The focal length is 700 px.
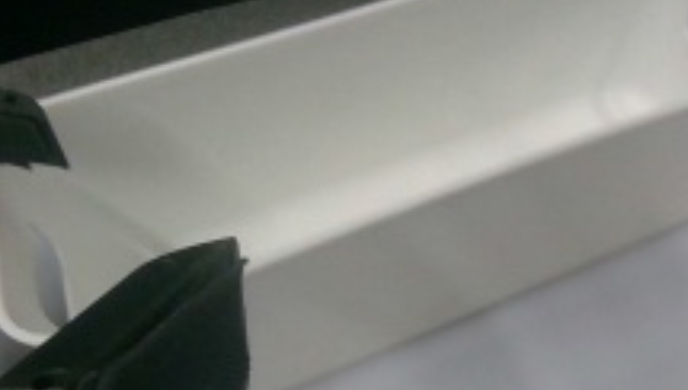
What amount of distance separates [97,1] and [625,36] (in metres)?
1.127

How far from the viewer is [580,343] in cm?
26.9

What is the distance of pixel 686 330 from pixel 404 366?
117 mm

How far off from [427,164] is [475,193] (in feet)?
0.403

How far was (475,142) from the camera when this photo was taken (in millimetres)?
337

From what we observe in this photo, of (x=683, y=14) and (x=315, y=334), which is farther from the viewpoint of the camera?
(x=683, y=14)

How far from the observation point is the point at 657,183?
250 mm

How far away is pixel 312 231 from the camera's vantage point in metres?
0.329

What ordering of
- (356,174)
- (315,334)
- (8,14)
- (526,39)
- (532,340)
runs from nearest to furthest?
(315,334)
(532,340)
(526,39)
(356,174)
(8,14)

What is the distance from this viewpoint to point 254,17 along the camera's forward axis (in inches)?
56.24

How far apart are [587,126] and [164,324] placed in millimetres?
307

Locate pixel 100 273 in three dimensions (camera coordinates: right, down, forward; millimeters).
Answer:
(-91, 31, 284)

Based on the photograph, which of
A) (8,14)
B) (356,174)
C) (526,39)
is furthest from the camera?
(8,14)

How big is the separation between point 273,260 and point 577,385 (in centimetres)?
13.6

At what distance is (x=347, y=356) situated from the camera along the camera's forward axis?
26.6 centimetres

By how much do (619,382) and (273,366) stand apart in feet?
0.436

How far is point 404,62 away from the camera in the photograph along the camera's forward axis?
290 mm

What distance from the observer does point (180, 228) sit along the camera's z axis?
31.9cm

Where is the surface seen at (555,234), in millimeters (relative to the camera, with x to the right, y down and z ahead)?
(79, 15, 253)

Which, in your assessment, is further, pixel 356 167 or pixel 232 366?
pixel 356 167

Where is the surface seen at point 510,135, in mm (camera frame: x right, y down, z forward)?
(83, -29, 339)

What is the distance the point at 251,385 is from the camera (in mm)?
256

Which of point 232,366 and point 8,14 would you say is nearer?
point 232,366
